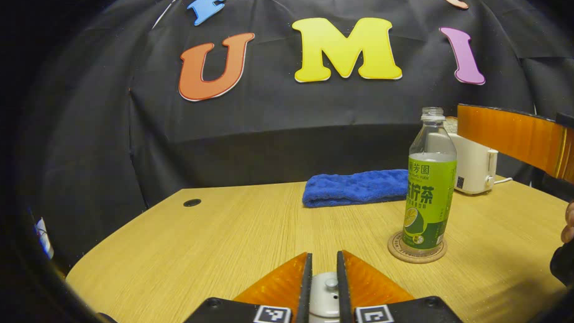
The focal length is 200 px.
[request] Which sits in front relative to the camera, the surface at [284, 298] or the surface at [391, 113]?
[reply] Comparing how far the surface at [284, 298] and the surface at [391, 113] are from the camera, the nearer is the surface at [284, 298].
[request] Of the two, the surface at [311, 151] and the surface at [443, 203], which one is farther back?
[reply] From the camera's viewpoint, the farther of the surface at [311, 151] and the surface at [443, 203] is the surface at [311, 151].
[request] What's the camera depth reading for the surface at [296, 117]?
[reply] The camera is separated from the surface at [296, 117] by 22.7 inches.
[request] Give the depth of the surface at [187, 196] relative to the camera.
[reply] Measured from the camera, the surface at [187, 196] is 22.6 inches away.
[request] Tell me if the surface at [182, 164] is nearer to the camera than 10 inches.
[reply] no
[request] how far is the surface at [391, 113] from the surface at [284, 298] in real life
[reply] Taking depth into account, the surface at [284, 298] and the surface at [391, 113] are 23.5 inches apart.
